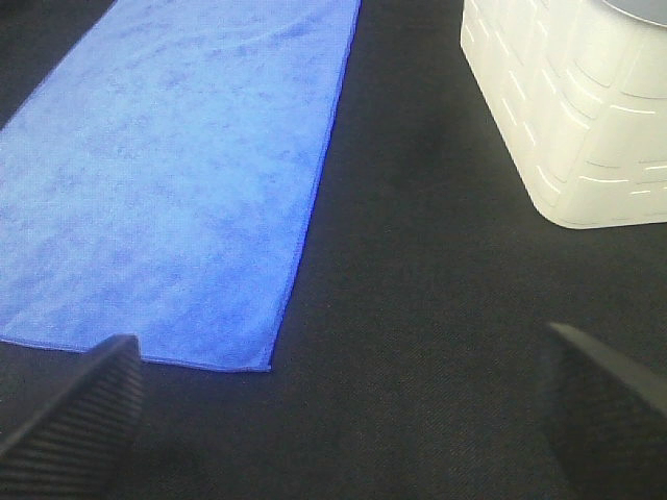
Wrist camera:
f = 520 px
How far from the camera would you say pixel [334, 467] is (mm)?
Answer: 334 millimeters
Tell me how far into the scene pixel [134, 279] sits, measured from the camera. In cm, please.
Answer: 42.3 centimeters
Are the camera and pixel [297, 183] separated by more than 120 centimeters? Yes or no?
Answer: No
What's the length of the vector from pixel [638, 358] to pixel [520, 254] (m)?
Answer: 0.112 meters
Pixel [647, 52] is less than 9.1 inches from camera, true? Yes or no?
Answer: No
